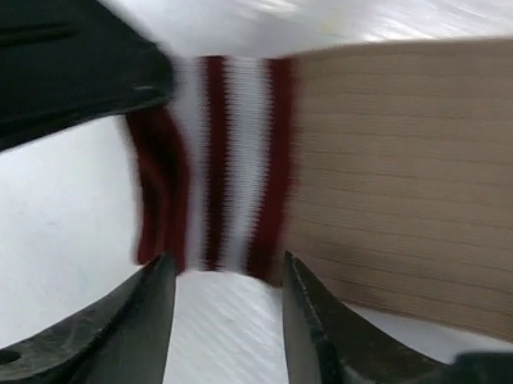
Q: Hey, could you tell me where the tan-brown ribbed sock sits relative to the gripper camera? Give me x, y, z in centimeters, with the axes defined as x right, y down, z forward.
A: (6.3, -0.4, 14.0)
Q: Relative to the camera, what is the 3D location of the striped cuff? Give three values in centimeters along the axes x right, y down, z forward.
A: (-1.1, -2.0, 18.0)
